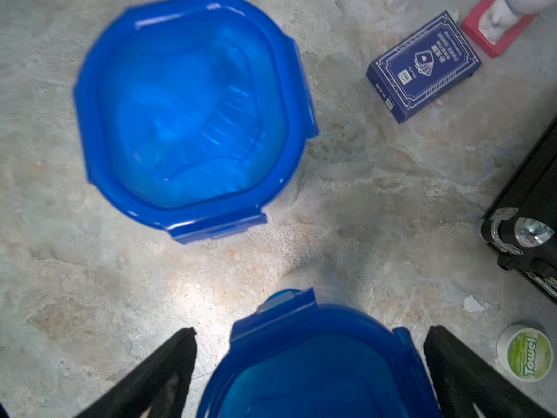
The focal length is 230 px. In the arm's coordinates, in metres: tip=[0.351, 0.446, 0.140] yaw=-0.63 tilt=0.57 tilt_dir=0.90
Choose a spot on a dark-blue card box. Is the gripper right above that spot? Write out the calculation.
Dark-blue card box: pixel (423, 66)
Spot straight below the gripper: (302, 278)
Offset right in the image ≈ 0.110 m
Offset up in the image ≈ 0.187 m
Image right, in the arm's axes = (cos(yaw), sin(yaw)) = (cos(-0.63), sin(-0.63)) = (0.808, -0.589)
Image up, in the arm's axes = (-sin(yaw), cos(yaw)) = (0.589, 0.808)
Move = offset right × image right + offset up × image up = 0.110 × (0.808, -0.589) + 0.187 × (0.589, 0.808) = (0.199, 0.086) m
Target = tip + move = (0.351, 0.446) + (0.199, 0.086) = (0.550, 0.532) m
Length of the move = √(0.199² + 0.086²) = 0.217 m
Lined up (within 0.02 m)? 0.217 ≥ 0.02, so no
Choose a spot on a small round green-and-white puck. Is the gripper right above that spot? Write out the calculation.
Small round green-and-white puck: pixel (525, 353)
Spot straight below the gripper: (302, 278)
Offset right in the image ≈ 0.209 m
Offset up in the image ≈ -0.062 m
Image right, in the arm's axes = (cos(yaw), sin(yaw)) = (cos(-0.63), sin(-0.63)) = (0.808, -0.589)
Image up, in the arm's axes = (-sin(yaw), cos(yaw)) = (0.589, 0.808)
Move = offset right × image right + offset up × image up = 0.209 × (0.808, -0.589) + (-0.062) × (0.589, 0.808) = (0.132, -0.173) m
Target = tip + move = (0.351, 0.446) + (0.132, -0.173) = (0.483, 0.273) m
Length of the move = √(0.132² + (-0.173)²) = 0.218 m
Lined up (within 0.02 m)? 0.218 ≥ 0.02, so no
